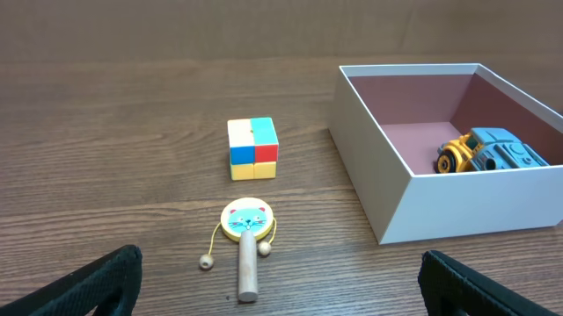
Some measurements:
To decrease the gap between the yellow cat-face rattle and the toy truck by moving only the yellow cat-face rattle, do I sweep it left or right in the image?
=> right
Scanning this image left to right, as in English, would you reach the toy truck before or after the centre?
=> after
If a loop walks image rows from top to bottom, which of the cube at (252, 137) or the yellow cat-face rattle does it hit first?
=> the cube
